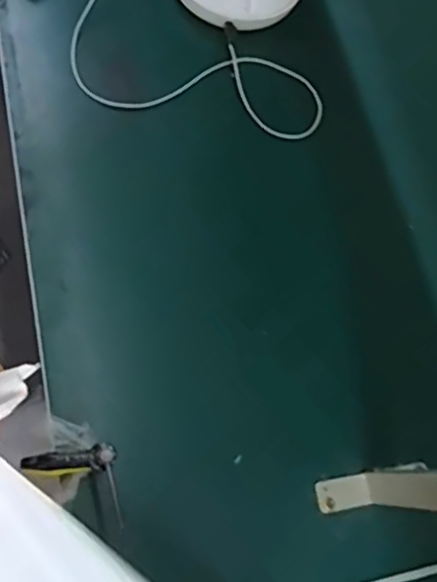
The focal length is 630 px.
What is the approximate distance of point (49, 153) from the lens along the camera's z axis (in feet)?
2.449

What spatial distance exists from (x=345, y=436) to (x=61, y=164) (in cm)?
45.1

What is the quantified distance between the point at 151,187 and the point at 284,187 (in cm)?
16.4

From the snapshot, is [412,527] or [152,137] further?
[152,137]

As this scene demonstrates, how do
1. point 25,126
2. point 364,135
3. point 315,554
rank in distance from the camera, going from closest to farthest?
point 315,554
point 25,126
point 364,135

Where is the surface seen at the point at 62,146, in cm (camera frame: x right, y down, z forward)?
(-19.2, -17.8, 75.3)

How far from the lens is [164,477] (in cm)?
67.9

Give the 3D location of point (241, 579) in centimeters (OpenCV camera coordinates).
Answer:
(2.0, 28.2, 65.5)

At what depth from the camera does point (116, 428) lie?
2.264 ft

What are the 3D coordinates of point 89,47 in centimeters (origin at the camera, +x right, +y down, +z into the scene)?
(-16.8, -31.7, 79.0)

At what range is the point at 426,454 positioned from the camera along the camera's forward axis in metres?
0.752

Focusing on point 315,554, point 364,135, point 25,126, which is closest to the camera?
point 315,554

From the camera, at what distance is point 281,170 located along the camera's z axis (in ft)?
2.605

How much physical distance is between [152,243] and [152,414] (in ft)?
0.640

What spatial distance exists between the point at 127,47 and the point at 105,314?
1.160ft

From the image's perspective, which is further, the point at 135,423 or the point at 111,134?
the point at 111,134

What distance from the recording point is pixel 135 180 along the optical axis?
75.7 centimetres

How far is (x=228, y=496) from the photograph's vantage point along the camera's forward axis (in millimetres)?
680

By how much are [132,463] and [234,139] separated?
1.341ft

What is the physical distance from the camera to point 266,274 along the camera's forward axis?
2.443 feet

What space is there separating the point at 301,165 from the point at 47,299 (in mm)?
355

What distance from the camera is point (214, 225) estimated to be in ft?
2.479
